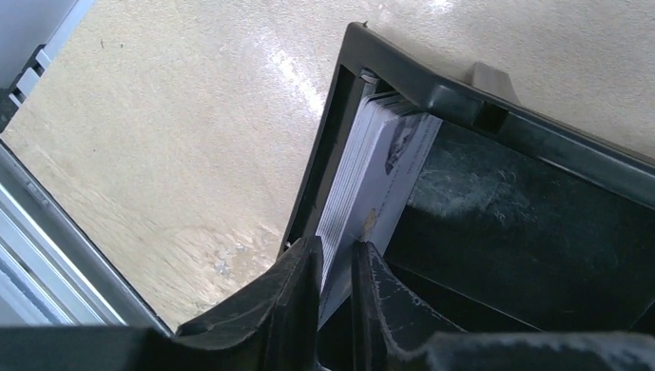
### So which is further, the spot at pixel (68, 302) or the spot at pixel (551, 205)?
The spot at pixel (68, 302)

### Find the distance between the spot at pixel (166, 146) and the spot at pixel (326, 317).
14.5 centimeters

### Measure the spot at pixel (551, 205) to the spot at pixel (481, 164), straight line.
3.7 centimeters

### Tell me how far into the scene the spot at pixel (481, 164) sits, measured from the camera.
17.6 centimeters

